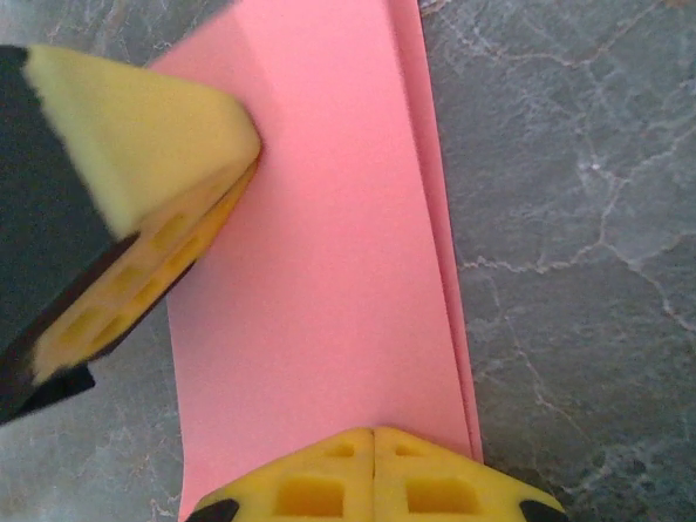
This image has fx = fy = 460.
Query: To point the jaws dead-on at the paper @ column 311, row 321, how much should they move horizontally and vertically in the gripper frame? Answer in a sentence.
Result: Depth aside, aligning with the paper @ column 311, row 321 needs a move of 0.014 m to the left and 0.025 m up.
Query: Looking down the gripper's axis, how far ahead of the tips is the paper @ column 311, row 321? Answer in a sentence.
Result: The gripper's remaining advance to be level with the paper @ column 311, row 321 is 0.009 m.
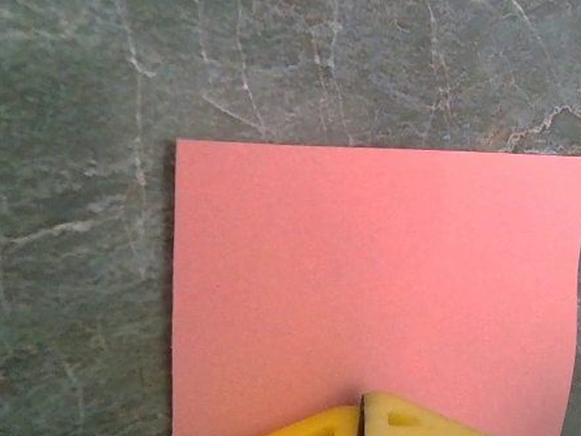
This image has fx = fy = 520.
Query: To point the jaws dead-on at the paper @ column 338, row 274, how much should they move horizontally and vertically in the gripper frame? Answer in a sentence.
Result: Depth aside, aligning with the paper needs a move of 0.005 m to the left and 0.028 m up.
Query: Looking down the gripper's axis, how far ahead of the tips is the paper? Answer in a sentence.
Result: The gripper's remaining advance to be level with the paper is 0.005 m.
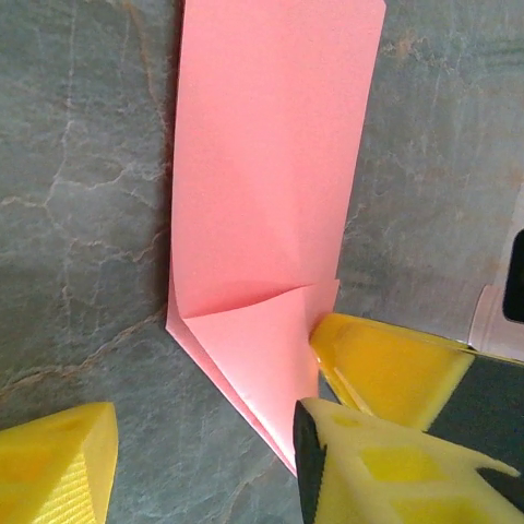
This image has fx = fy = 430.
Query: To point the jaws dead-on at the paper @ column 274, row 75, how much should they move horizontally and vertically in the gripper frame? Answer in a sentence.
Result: Depth aside, aligning with the paper needs a move of 0.019 m to the right and 0.067 m up.
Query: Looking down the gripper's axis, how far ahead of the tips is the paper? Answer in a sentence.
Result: The gripper's remaining advance to be level with the paper is 0.063 m.
